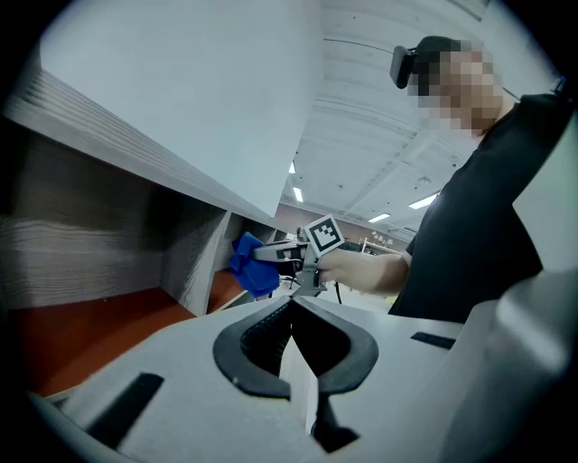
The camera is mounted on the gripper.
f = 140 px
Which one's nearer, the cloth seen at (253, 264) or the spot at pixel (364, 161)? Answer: the cloth seen at (253, 264)
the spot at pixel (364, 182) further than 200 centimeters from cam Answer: yep
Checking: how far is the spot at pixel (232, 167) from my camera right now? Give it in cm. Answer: That's 37.1 centimeters.
